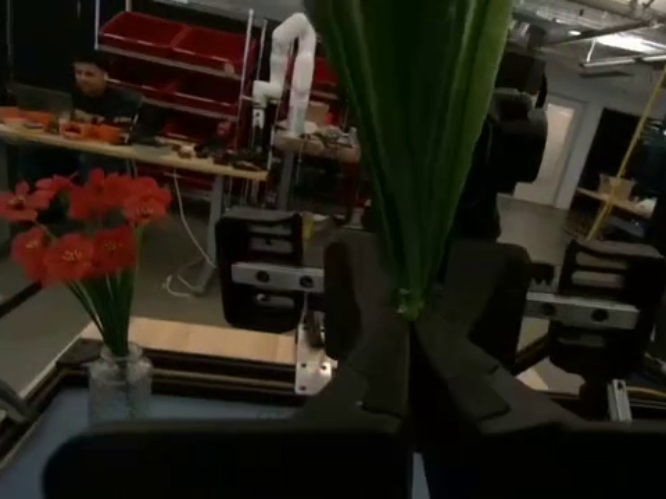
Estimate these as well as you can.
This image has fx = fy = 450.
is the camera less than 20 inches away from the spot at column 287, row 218 yes
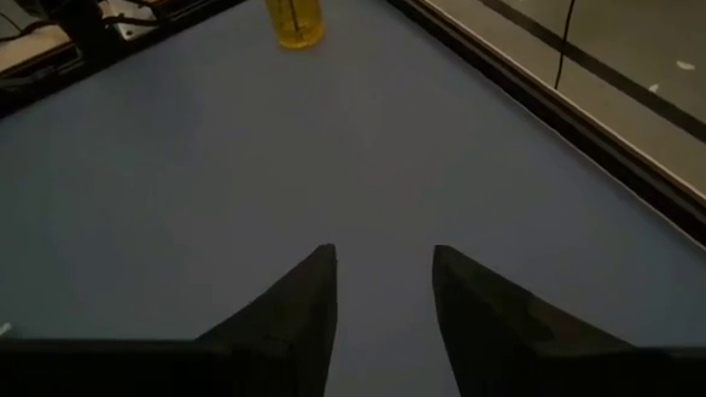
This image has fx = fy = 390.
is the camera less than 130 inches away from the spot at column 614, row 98 yes
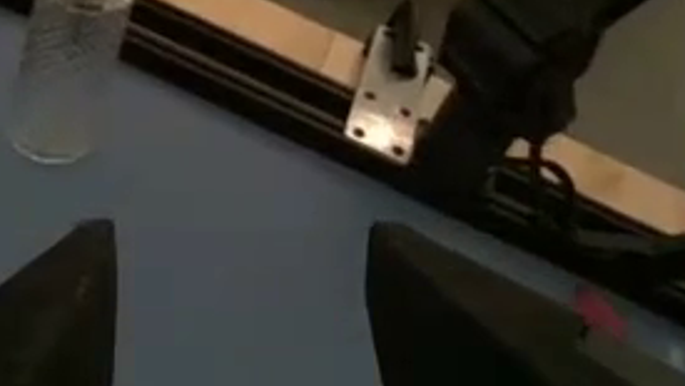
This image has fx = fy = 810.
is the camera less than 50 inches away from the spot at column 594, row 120 no
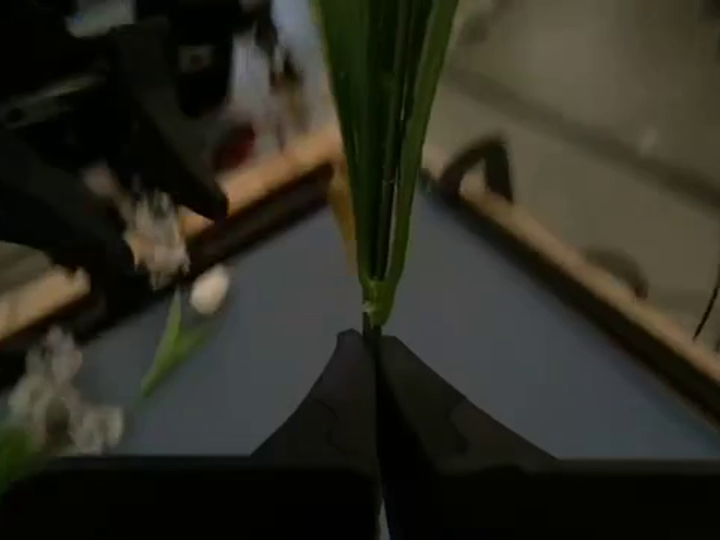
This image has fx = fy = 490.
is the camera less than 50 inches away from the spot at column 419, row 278 yes
